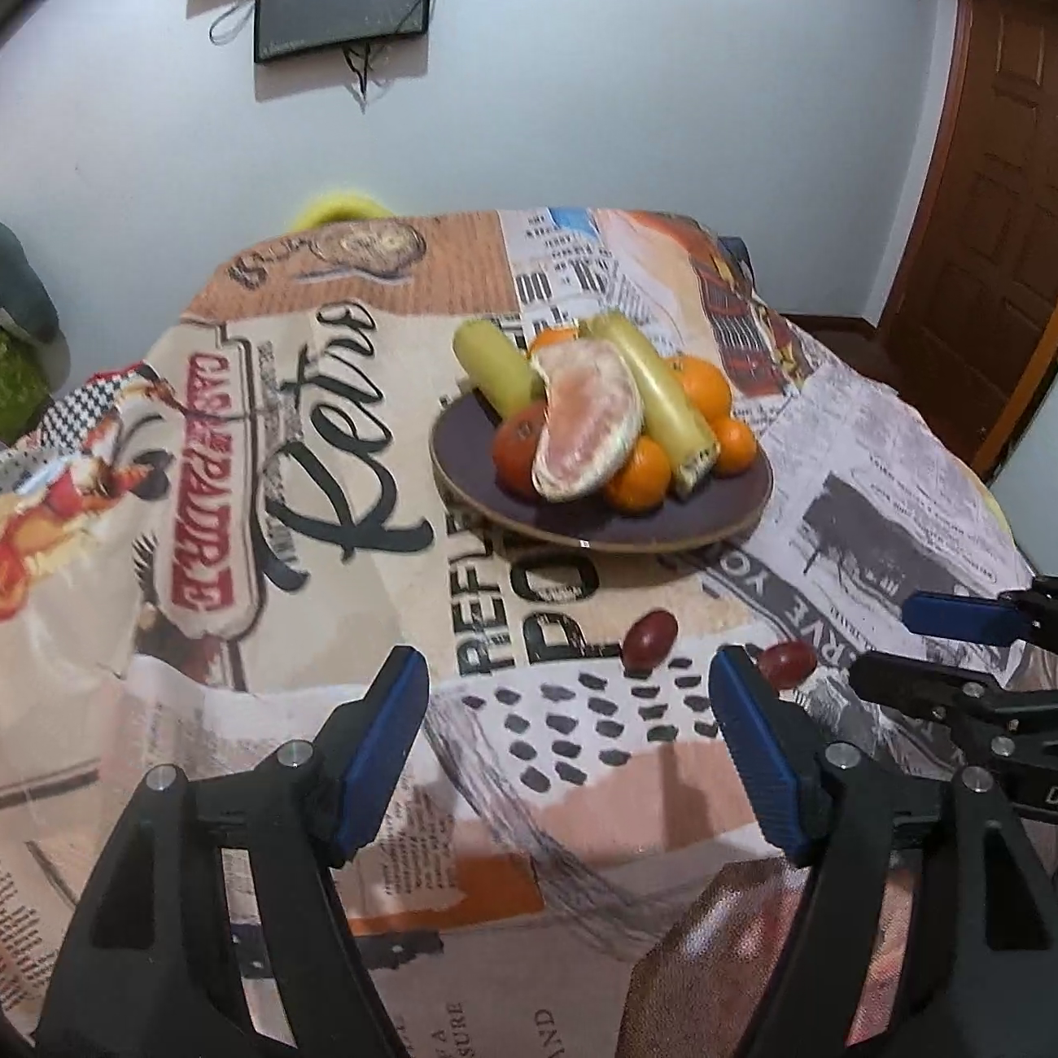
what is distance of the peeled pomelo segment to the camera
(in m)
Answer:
Around 0.21 meters.
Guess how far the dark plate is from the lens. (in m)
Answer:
Around 0.24 meters.
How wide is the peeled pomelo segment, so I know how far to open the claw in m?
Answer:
Around 0.04 meters.
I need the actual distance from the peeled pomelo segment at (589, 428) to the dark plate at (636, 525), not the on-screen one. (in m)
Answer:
Around 0.06 meters.
